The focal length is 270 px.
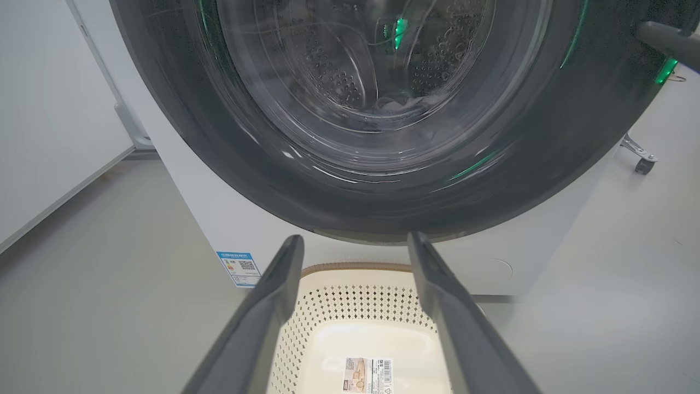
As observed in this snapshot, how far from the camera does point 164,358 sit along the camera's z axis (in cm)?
47.8

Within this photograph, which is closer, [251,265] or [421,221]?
[421,221]

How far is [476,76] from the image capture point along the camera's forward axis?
294mm

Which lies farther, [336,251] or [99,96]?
[99,96]

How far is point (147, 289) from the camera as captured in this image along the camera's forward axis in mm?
588

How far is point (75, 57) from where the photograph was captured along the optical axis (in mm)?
777

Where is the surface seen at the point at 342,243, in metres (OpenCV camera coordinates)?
(-0.014, 0.052, 0.444)

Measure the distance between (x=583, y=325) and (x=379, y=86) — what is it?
57.1cm

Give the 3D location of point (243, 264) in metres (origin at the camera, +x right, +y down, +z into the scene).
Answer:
(-0.205, 0.100, 0.509)

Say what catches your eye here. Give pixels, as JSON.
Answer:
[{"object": "glass bowl", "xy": [356, 81]}]

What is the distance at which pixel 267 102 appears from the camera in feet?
1.064

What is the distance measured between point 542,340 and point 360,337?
0.330m

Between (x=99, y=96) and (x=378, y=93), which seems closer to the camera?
(x=378, y=93)

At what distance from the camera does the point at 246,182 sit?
350mm

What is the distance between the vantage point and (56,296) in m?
0.569

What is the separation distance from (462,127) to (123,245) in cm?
83.2

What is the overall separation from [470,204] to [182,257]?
2.168ft

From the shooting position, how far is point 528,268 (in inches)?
17.95
